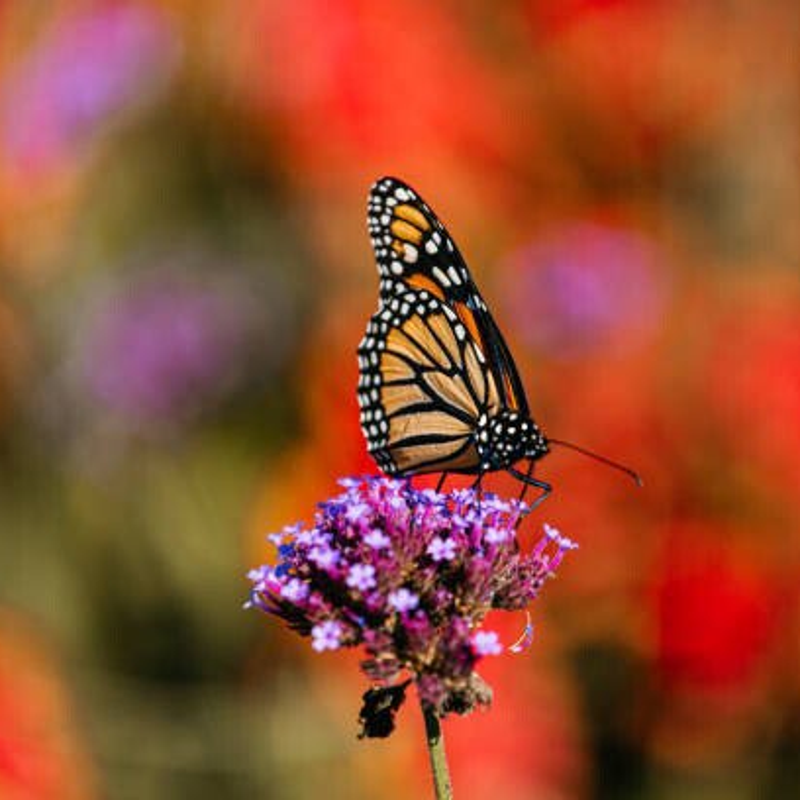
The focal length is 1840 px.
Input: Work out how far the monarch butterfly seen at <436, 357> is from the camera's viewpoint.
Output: 32.9 cm
